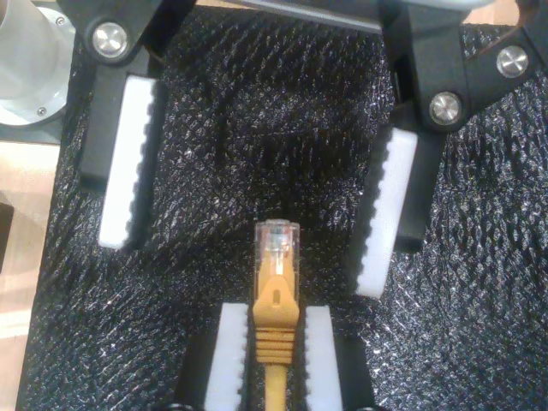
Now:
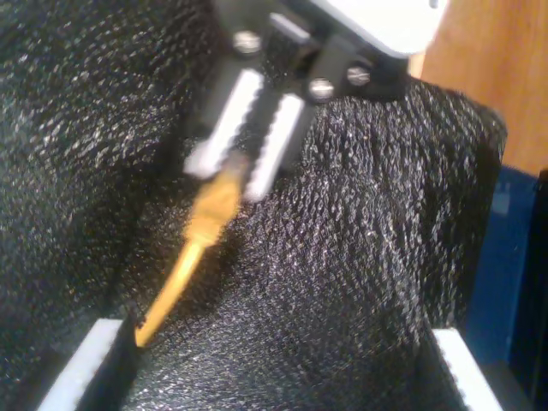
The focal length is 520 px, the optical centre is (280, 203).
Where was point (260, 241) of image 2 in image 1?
[428, 297]
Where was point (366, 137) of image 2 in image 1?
[539, 130]
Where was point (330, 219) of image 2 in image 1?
[515, 250]
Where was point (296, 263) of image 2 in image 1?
[482, 316]
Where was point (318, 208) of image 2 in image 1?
[494, 239]
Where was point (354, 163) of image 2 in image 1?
[531, 168]
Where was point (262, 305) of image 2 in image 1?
[450, 377]
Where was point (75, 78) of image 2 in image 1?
[180, 161]
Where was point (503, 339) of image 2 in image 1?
out of view
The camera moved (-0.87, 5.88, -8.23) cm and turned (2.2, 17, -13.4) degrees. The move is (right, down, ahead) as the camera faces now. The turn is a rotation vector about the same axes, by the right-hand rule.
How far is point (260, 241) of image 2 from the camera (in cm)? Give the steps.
Match in image 1: (428, 297)
Lens distortion: small
Corrected for the turn = (428, 297) rotated by (-2.2, -17, 13.4) degrees = (245, 328)
Shift in y = 328 - 241 = 87 px
Pixels from centre = 328 - 203 = 125 px
Depth = (focal length * move down - pixels from centre * move ahead) / shift = (520 * 5.88 - 125 * (-8.23)) / 87 = (3057.6 - (-1028.75)) / 87 = 4086.35 / 87 = 47.0 cm
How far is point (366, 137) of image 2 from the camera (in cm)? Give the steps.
Match in image 1: (539, 130)
Lens distortion: small
Corrected for the turn = (539, 130) rotated by (-2.2, -17, 13.4) degrees = (374, 195)
Shift in y = 195 - 137 = 58 px
Pixels from centre = 195 - 203 = -8 px
Depth = (focal length * move down - pixels from centre * move ahead) / shift = (520 * 5.88 - (-8) * (-8.23)) / 58 = (3057.6 - 65.84) / 58 = 2991.76 / 58 = 51.6 cm
